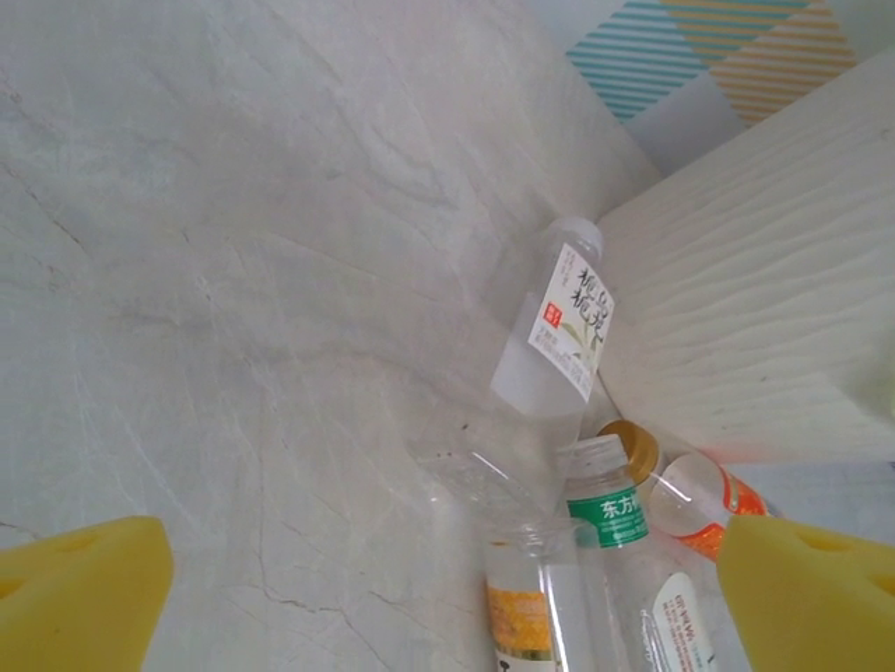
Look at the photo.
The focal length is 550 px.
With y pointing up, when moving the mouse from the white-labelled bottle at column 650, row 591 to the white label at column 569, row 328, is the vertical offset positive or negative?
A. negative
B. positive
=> B. positive
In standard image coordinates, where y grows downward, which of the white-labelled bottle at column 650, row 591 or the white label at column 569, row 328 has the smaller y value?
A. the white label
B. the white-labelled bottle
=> A. the white label
